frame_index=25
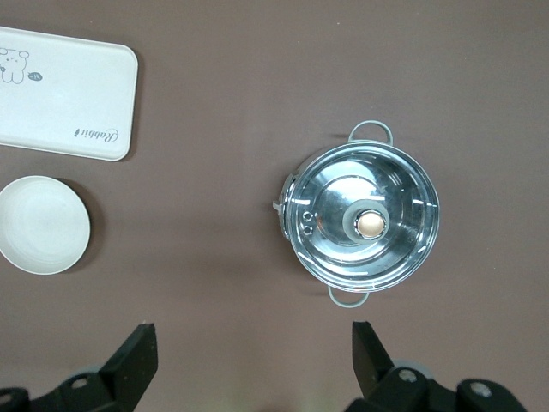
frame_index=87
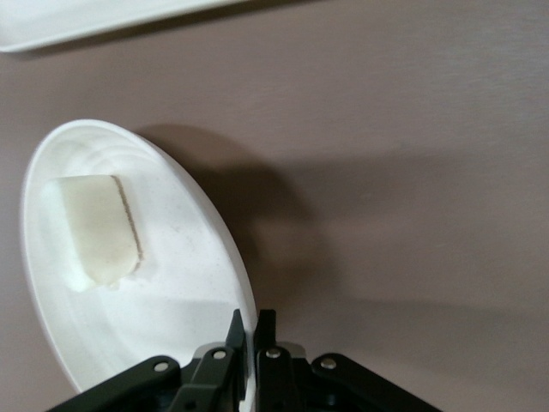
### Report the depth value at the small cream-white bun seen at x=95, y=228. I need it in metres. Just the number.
0.169

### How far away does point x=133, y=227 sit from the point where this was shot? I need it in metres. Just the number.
0.189

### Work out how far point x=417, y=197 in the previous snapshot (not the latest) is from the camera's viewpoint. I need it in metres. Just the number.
0.548

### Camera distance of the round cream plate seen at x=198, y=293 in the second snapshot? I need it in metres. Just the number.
0.174

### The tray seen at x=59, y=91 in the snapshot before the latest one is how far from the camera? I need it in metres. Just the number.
0.641

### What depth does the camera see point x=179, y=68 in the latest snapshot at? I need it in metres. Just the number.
0.177

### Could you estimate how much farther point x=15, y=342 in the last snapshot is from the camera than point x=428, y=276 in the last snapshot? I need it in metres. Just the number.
0.163

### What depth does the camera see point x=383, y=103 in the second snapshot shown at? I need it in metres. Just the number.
0.140

